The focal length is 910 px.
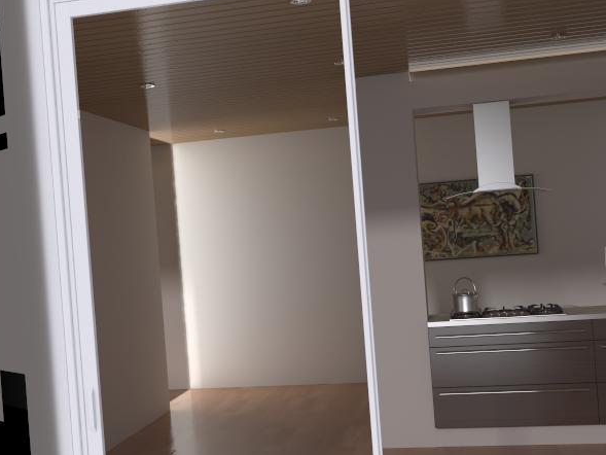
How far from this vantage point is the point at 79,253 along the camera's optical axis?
11.3 feet

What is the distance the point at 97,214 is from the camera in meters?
7.26

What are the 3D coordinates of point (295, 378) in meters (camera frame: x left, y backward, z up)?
(0.08, -9.76, -1.61)

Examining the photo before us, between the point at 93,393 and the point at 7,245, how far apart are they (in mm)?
660

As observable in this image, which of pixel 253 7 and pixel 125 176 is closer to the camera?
pixel 253 7

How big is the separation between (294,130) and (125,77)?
12.8 feet

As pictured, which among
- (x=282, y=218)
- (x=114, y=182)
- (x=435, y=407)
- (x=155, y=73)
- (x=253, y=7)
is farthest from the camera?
(x=282, y=218)

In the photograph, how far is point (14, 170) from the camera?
3.44 m

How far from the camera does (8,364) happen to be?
3452 millimetres

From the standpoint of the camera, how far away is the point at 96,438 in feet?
11.2

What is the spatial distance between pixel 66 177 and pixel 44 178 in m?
0.08

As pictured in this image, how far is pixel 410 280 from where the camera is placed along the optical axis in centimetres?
664

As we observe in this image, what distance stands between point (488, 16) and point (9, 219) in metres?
2.92

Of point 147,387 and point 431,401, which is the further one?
point 147,387

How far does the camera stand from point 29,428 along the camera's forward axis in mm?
3439

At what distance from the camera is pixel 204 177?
390 inches

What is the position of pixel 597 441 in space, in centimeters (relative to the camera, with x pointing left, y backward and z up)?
(-203, -644, -148)

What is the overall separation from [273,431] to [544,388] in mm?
2242

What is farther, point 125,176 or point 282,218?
point 282,218

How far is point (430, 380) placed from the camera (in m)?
6.62

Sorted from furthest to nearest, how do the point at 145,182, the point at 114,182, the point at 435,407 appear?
the point at 145,182 → the point at 114,182 → the point at 435,407

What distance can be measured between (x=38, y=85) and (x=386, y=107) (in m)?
3.63

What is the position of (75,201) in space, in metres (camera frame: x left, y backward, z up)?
(0.87, -3.44, 0.10)
